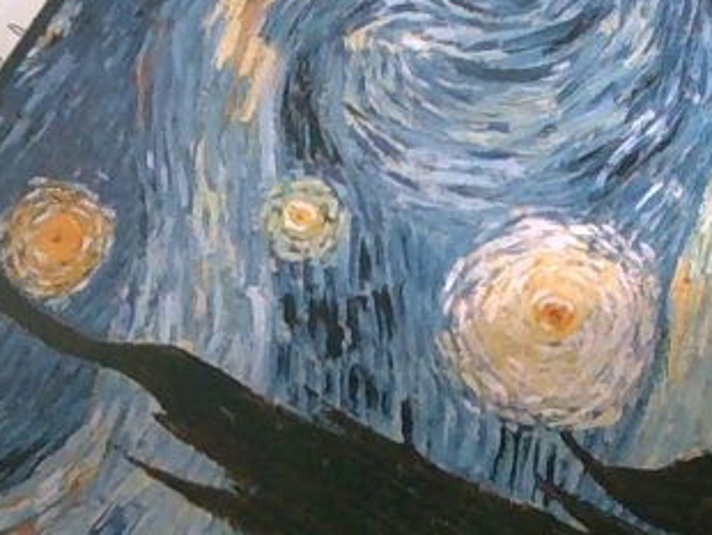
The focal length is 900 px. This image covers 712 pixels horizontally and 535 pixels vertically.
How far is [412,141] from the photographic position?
0.10 metres

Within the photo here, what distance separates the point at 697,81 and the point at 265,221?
50 millimetres

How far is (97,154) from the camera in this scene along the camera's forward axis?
10.1cm

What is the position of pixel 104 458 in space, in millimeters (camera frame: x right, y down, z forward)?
(-27, 20, 94)

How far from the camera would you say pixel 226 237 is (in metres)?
0.10

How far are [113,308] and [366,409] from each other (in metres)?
0.03

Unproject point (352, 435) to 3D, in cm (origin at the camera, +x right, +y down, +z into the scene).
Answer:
(0.0, 1.8, 9.3)

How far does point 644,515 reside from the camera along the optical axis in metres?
0.09

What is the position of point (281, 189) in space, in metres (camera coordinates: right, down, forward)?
(-0.008, -0.008, 0.099)

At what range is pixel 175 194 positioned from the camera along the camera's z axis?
0.326 feet

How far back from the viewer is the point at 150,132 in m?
0.10

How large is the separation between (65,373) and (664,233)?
0.217 ft

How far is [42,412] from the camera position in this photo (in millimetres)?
96

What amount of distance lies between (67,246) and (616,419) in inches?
2.43

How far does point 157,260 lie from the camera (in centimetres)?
9.8

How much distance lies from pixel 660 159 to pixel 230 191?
0.05 metres

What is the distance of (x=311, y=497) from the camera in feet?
0.30
